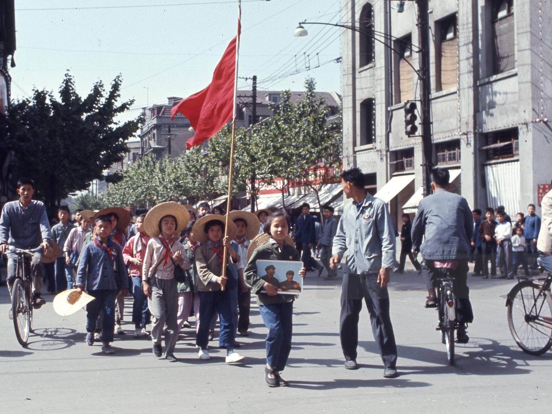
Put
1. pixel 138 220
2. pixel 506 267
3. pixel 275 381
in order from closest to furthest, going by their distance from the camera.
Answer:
pixel 275 381 → pixel 138 220 → pixel 506 267

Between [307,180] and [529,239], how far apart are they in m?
20.6

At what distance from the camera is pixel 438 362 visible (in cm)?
759

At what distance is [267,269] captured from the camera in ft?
22.0

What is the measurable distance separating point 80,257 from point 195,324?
2.60 m

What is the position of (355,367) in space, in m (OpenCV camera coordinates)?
(0.76, 1.55, 7.28)

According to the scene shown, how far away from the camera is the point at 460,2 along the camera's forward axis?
2335 cm

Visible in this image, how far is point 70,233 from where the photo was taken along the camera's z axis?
40.9 feet

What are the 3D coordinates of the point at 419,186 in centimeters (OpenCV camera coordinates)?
(501, -70, 2624)

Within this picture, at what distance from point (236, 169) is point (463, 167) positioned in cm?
2402

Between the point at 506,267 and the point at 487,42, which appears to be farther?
the point at 487,42

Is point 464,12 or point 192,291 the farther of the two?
point 464,12

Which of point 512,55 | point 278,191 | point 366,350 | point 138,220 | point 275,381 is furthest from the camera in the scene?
point 278,191

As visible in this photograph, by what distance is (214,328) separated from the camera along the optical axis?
34.4ft

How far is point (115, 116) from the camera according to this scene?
28064 millimetres

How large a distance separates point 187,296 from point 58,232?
6991 mm

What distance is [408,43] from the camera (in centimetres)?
2241

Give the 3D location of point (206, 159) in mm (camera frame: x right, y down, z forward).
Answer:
(-5274, -3634, 56686)

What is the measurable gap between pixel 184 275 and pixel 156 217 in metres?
0.71

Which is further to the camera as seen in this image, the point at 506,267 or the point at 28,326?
the point at 506,267

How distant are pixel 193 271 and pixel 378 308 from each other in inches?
98.7

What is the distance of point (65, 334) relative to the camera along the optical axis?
9.82m

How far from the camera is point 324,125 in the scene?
129 ft
